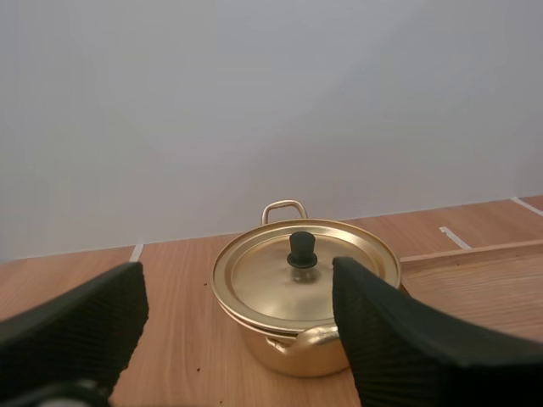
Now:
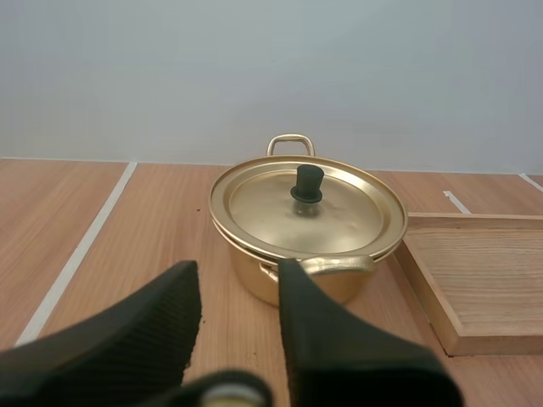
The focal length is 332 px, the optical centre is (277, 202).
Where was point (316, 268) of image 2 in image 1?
[316, 338]
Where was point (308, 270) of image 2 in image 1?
[310, 340]
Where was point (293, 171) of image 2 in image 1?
[288, 237]
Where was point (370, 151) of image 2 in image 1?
[362, 200]
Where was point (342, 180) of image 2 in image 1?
[335, 237]
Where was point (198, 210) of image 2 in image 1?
[205, 285]
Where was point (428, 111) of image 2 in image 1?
[408, 155]
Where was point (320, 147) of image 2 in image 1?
[313, 204]
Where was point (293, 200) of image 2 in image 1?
[291, 267]
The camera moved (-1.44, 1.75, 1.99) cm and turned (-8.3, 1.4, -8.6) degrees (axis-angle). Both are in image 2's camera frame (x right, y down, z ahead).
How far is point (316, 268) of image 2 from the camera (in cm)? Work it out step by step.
Match in image 1: (316, 338)
Lens distortion: small
With the camera's turn undone = (316, 338) rotated by (8.3, -1.4, 8.6) degrees = (290, 288)
Shift in x = 290 - 316 = -26 px
Pixels from centre = 290 - 277 = 13 px
Depth = (focal length * move right - pixels from centre * move ahead) / shift = (332 * (-1.44) - 13 * 1.99) / (-26) = (-478.08 - 25.87) / (-26) = -503.95 / (-26) = 19.4 cm
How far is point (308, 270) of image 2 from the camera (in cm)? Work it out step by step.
Match in image 1: (310, 340)
Lens distortion: small
With the camera's turn undone = (310, 340) rotated by (8.3, -1.4, 8.6) degrees = (284, 289)
Shift in x = 284 - 308 = -24 px
Pixels from centre = 284 - 277 = 7 px
Depth = (focal length * move right - pixels from centre * move ahead) / shift = (332 * (-1.44) - 7 * 1.99) / (-24) = (-478.08 - 13.93) / (-24) = -492.01 / (-24) = 20.5 cm
